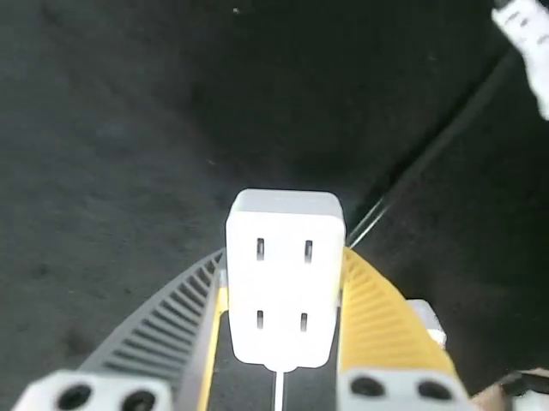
The point at x=534, y=217 vs the point at x=539, y=44: is the first one farther from the camera?

yes

Can you tell me which is farther away, the point at x=218, y=390 or the point at x=472, y=278? Tell me briefly.

Farther: the point at x=218, y=390

Estimate how far from the lens the point at x=210, y=234 is. Tell me briefly.

Its depth is about 14.9 cm.

how far apart the point at x=534, y=217 and the point at x=92, y=298
Tell me briefly.

Looks like 17.8 cm.

i need the depth for the point at x=36, y=294
Tell me briefly.

The point at x=36, y=294 sits about 16.2 cm away.

How far is the point at x=92, y=298 from where the picture was taken? Tell me briefly.

Its depth is about 16.3 cm.

